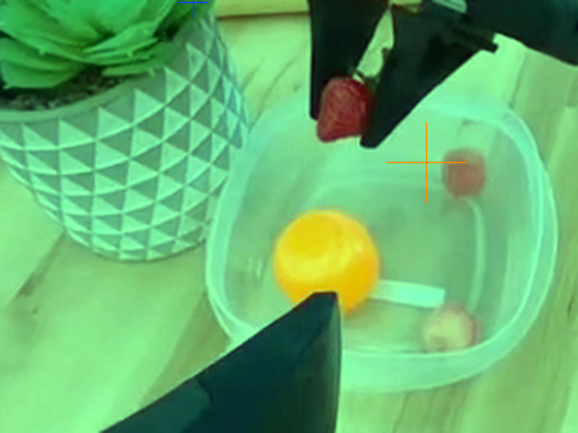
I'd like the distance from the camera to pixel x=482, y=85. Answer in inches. 17.5in
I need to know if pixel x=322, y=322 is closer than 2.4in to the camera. Nope
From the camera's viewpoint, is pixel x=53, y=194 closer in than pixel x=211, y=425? Nope
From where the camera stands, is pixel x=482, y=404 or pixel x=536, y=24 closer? Pixel x=536, y=24
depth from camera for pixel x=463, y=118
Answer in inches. 15.4in
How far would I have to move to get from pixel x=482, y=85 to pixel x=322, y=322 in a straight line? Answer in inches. 15.2in
